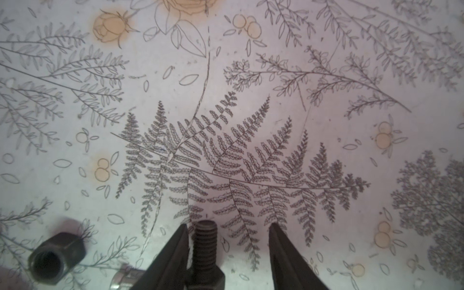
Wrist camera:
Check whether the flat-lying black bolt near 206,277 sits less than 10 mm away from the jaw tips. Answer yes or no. no
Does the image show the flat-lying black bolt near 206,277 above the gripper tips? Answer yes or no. no
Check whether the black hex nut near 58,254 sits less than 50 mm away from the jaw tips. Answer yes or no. no
